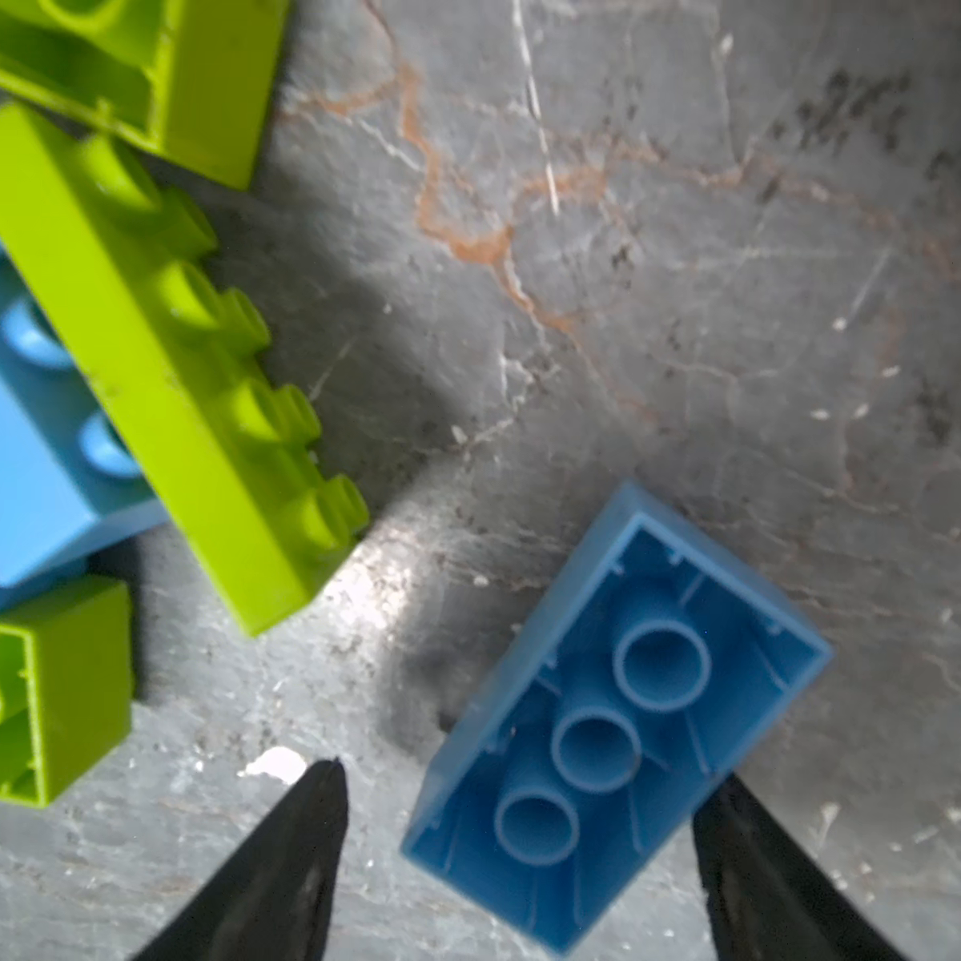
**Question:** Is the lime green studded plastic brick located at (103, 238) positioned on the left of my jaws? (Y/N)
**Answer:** Y

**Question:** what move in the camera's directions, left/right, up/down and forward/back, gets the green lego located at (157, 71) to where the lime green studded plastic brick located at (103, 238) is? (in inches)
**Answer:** left: 0.2, down: 0.7 and back: 0.0

